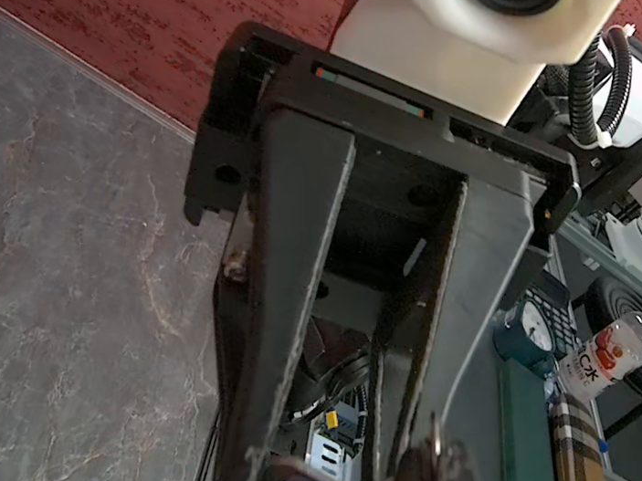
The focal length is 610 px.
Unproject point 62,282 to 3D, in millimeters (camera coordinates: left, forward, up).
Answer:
(213, 591, -27)

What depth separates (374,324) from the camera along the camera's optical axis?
187 mm

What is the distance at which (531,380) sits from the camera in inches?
33.91

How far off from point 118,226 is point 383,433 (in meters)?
0.54

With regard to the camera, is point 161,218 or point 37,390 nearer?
point 37,390

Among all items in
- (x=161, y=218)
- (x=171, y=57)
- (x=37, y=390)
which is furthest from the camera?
(x=171, y=57)

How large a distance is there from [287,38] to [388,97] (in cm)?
3.0

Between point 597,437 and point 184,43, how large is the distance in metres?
0.78

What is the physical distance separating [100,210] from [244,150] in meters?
0.52

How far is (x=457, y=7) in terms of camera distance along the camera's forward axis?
4.07 inches

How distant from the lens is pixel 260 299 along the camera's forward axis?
5.04 inches

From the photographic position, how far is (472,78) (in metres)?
0.15

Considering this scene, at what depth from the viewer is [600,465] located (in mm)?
802

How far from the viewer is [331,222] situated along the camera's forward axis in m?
0.14

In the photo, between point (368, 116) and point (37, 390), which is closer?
point (368, 116)

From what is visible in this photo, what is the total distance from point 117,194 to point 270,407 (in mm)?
588

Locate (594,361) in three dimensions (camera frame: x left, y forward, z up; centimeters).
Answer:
(-39.3, 86.3, -16.1)

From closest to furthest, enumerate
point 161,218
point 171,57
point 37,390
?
point 37,390
point 161,218
point 171,57

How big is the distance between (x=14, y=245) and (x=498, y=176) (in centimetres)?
52.5

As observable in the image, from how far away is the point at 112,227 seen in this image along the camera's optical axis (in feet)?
2.12

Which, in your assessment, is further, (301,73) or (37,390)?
(37,390)

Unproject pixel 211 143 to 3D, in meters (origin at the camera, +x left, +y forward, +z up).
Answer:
(0.027, 0.164, 0.024)

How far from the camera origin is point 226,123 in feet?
0.53
